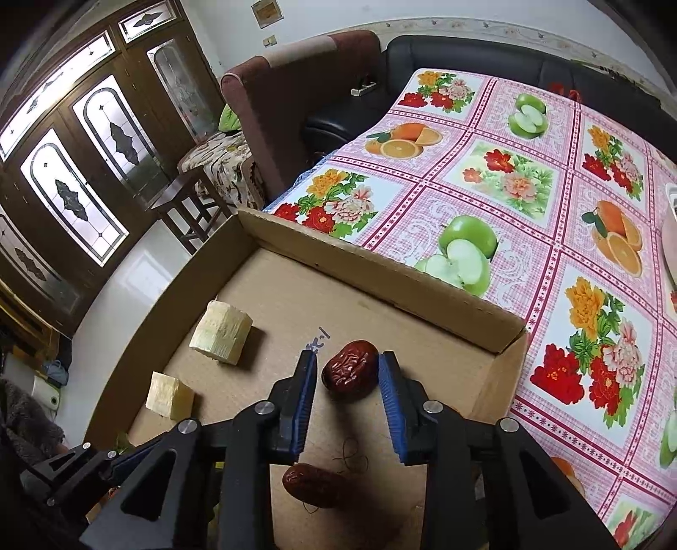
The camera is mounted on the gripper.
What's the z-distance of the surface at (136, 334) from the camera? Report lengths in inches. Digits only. 5.5
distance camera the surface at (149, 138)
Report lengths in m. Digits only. 1.752
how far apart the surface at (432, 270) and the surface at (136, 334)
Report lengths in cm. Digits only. 21.2
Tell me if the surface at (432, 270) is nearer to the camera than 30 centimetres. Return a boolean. true
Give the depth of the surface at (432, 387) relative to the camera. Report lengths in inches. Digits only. 4.8
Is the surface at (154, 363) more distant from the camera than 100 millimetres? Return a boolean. true
